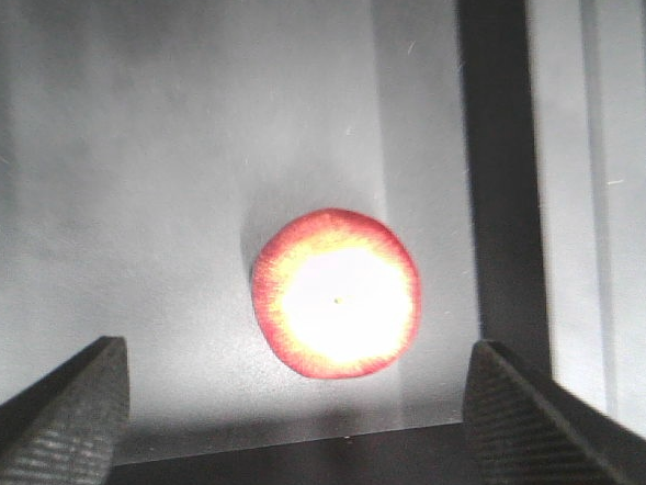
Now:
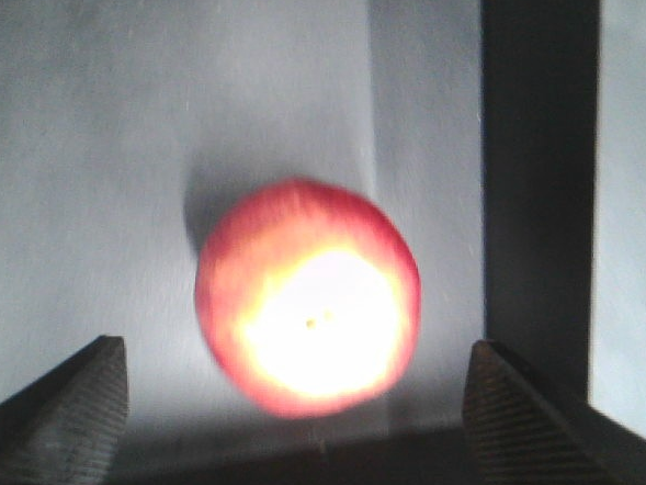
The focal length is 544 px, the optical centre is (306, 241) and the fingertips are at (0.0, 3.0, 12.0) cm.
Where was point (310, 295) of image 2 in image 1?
[336, 280]
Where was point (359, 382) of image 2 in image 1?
[375, 352]
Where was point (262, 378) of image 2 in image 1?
[301, 345]
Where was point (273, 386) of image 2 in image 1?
[309, 353]
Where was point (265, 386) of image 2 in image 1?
[303, 353]
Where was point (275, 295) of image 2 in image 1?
[309, 276]
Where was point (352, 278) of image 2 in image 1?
[368, 269]
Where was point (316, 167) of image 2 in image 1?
[341, 206]
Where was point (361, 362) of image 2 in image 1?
[376, 335]
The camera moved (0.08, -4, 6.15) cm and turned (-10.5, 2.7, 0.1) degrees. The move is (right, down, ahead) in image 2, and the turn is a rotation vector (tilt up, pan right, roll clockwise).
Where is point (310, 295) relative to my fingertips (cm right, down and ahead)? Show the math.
Same point in image 1: (336, 280)
Lens distortion: small
Without the rotation = (336, 280) rotated by (10.5, -2.7, -0.1) degrees = (310, 180)
Disparity in y = 180 - 295 = -115 px
Pixels from centre = 180 - 241 = -61 px
Depth = (focal length · move down - pixels from centre · move ahead) / disparity = (544 · (-4) - (-61) · 6.15) / (-115) = (-2176 - (-375.15)) / (-115) = -1800.85 / (-115) = 15.7 cm
Right of the camera = (x - centre x) · depth / focal length = (310 - 306) · 15.7 / 544 = 0.1 cm
Down from the camera = (y - centre y) · depth / focal length = (295 - 241) · 15.7 / 544 = 1.6 cm
Offset = (right, down, depth) - fingertips = (0.1, 1.6, 15.7) - (0.0, 3.0, 12.0) = (0.1, -1.4, 3.7) cm
Between the fingers? no
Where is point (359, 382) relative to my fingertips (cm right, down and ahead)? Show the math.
Same point in image 1: (375, 352)
Lens distortion: small
Without the rotation = (375, 352) rotated by (10.5, -2.7, -0.1) degrees = (348, 250)
Disparity in y = 250 - 382 = -132 px
Pixels from centre = 250 - 241 = 9 px
Depth = (focal length · move down - pixels from centre · move ahead) / disparity = (544 · (-4) - 9 · 6.15) / (-132) = (-2176 - 55.35) / (-132) = -2231.35 / (-132) = 16.9 cm
Right of the camera = (x - centre x) · depth / focal length = (359 - 306) · 16.9 / 544 = 1.6 cm
Down from the camera = (y - centre y) · depth / focal length = (382 - 241) · 16.9 / 544 = 4.4 cm
Offset = (right, down, depth) - fingertips = (1.6, 4.4, 16.9) - (0.0, 3.0, 12.0) = (1.6, 1.4, 4.9) cm
Between the fingers? no
